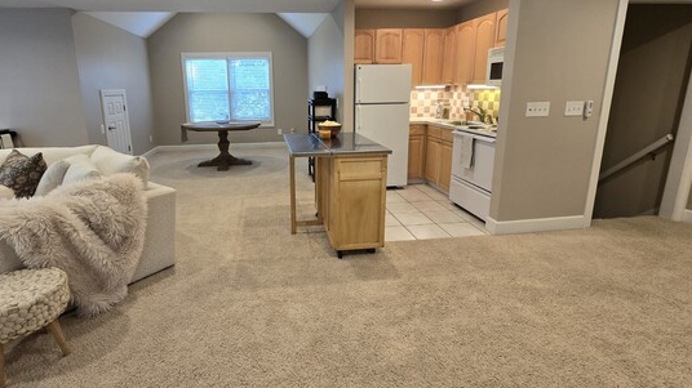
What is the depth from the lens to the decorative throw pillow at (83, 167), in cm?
230.7
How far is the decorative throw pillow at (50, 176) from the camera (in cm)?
243.8
